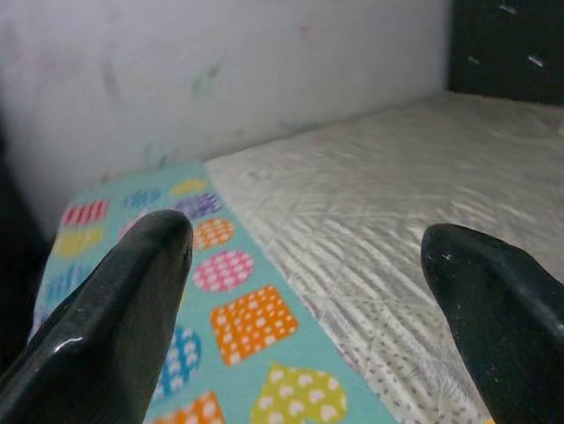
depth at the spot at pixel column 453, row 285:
8.8 cm
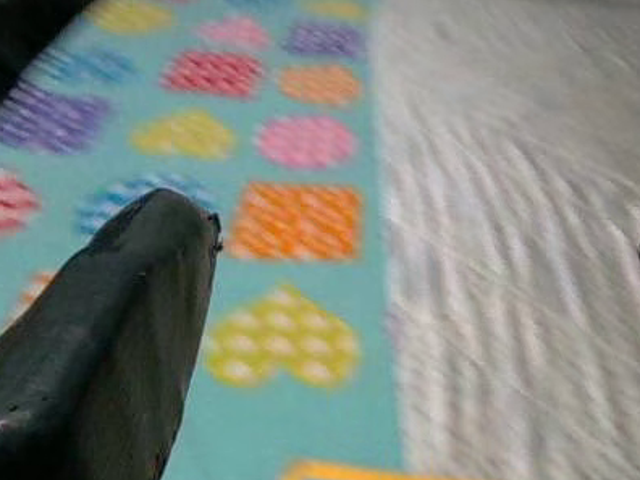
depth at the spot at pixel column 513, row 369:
54.2 cm
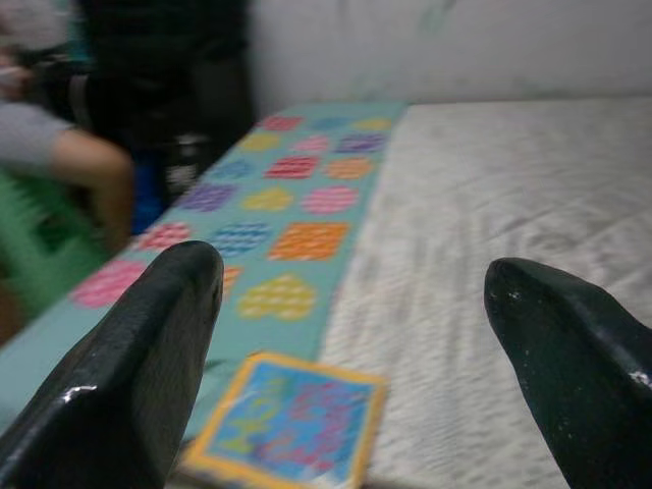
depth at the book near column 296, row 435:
45.3 cm
